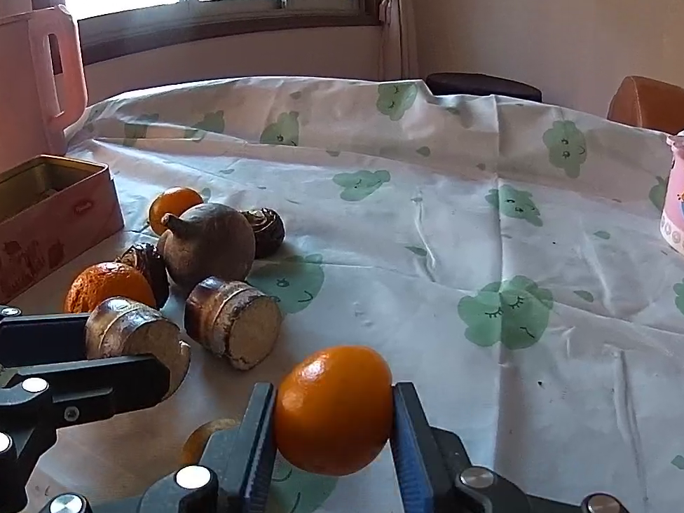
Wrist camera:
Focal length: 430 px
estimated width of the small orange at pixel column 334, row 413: 3.0cm.
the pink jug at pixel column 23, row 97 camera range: 39.8cm.
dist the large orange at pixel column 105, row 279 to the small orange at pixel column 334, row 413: 12.1cm.
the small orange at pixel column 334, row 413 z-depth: 10.2cm.
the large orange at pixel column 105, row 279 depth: 16.7cm.
